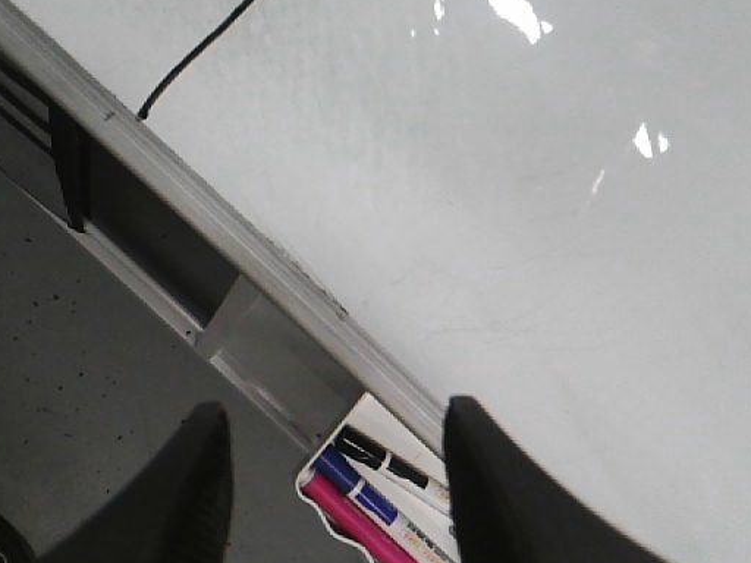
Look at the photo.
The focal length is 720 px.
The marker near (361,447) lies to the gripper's right.
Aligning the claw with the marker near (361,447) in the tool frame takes 17 mm right and 205 mm down.
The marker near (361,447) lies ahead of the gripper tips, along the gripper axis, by 287 mm.
